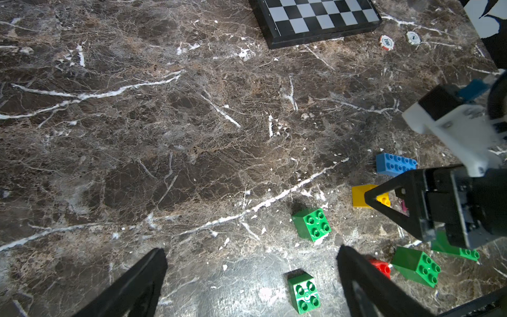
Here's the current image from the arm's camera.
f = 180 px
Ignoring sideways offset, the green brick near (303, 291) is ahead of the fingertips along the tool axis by 6.7 centimeters.
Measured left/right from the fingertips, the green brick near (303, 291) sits 7.0 centimeters right.
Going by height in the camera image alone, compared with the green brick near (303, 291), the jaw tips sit higher.
